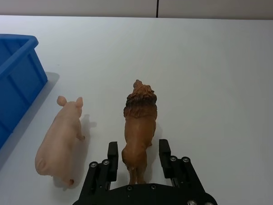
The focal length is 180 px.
measured depth of the pig @ 62,138	17 cm
farther one between the surface at 173,124 and the surface at 254,184	the surface at 173,124
depth to the surface at 104,170	14 cm
camera range to the surface at 172,61	32 cm
deeper object, the surface at 238,26 vs the surface at 106,93	the surface at 238,26
point-to-point distance the surface at 238,26–the pig @ 62,138	41 cm
